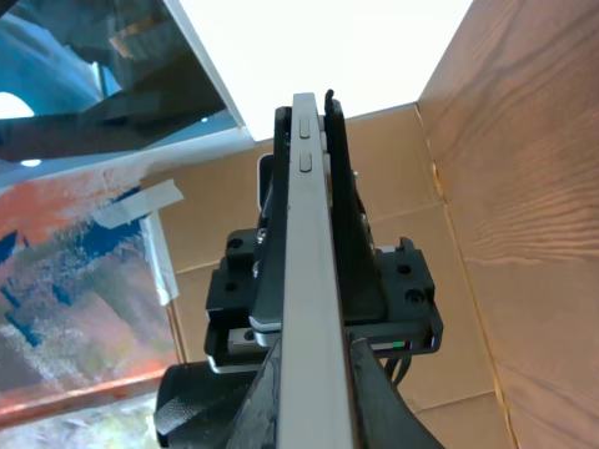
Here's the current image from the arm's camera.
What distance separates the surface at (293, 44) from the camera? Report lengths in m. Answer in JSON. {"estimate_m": 0.56}
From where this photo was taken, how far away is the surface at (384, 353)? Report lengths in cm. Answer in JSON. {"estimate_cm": 16}
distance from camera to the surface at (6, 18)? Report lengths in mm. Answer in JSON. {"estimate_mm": 455}
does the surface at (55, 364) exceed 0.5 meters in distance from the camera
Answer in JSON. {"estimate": true}
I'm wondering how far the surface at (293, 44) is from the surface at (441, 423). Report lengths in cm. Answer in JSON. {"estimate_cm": 75}
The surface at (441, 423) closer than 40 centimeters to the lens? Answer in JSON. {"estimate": false}
